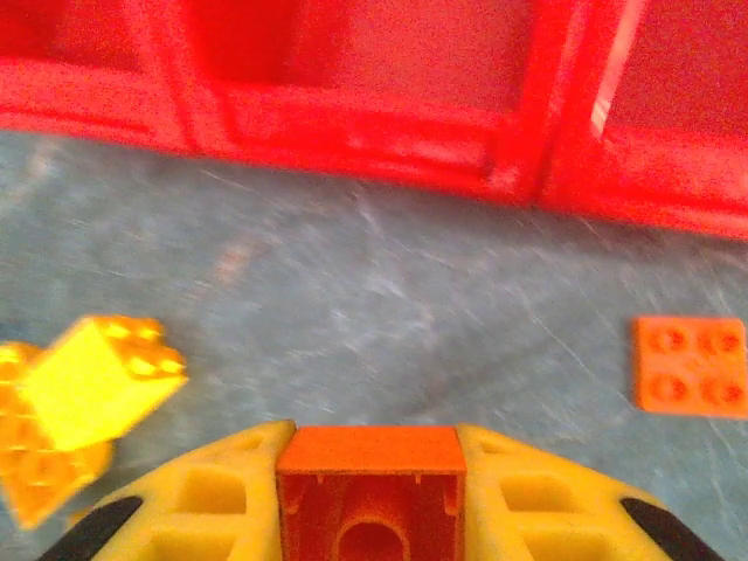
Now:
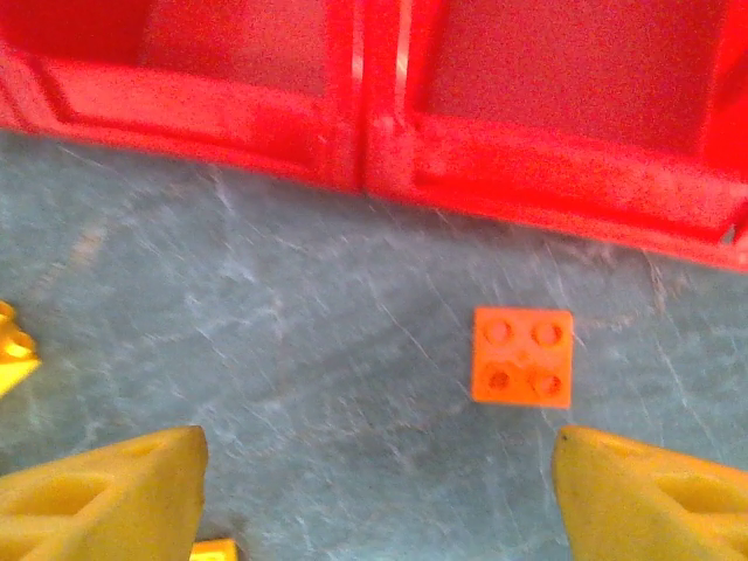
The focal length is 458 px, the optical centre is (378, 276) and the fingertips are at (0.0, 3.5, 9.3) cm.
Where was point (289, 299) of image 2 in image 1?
[438, 313]
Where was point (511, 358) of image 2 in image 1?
[683, 367]
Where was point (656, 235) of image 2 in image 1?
out of view
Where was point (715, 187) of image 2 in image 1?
out of view
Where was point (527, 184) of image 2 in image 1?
[716, 192]
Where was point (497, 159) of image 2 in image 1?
[689, 169]
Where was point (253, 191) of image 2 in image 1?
[396, 208]
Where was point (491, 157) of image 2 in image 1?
[683, 167]
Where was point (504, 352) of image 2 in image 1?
[675, 361]
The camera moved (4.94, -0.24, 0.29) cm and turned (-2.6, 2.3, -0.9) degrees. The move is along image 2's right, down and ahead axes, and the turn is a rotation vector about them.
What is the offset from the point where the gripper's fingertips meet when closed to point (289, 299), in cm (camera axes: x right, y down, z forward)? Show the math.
In image 1: (438, 313)
Lens distortion: small
Corrected for the turn = (438, 313) rotated by (2.6, -2.3, 0.9) degrees = (419, 293)
Disparity in x = 419 - 289 = 130 px
Pixels from centre = 419 - 378 = 41 px
Depth = (focal length × move right - pixels from centre × move ahead) / disparity = (458 × 4.94 - 41 × 0.29) / 130 = (2262.52 - 11.89) / 130 = 2250.63 / 130 = 17.3 cm
Right of the camera = (x - centre x) × depth / focal length = (289 - 378) × 17.3 / 458 = -3.4 cm
Down from the camera = (y - centre y) × depth / focal length = (299 - 276) × 17.3 / 458 = 0.9 cm
Offset = (right, down, depth) - fingertips = (-3.4, 0.9, 17.3) - (0.0, 3.5, 9.3) = (-3.4, -2.6, 8.0) cm
Between the fingers? no
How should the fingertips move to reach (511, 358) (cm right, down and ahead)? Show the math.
In image 1: (683, 367)
Lens distortion: small
Corrected for the turn = (683, 367) rotated by (2.6, -2.3, 0.9) degrees = (654, 348)
Disparity in x = 654 - 511 = 143 px
Pixels from centre = 654 - 378 = 276 px
Depth = (focal length × move right - pixels from centre × move ahead) / disparity = (458 × 4.94 - 276 × 0.29) / 143 = (2262.52 - 80.04) / 143 = 2182.48 / 143 = 15.3 cm
Right of the camera = (x - centre x) × depth / focal length = (511 - 378) × 15.3 / 458 = 4.4 cm
Down from the camera = (y - centre y) × depth / focal length = (358 - 276) × 15.3 / 458 = 2.7 cm
Offset = (right, down, depth) - fingertips = (4.4, 2.7, 15.3) - (0.0, 3.5, 9.3) = (4.4, -0.8, 6.0) cm
Between the fingers? no
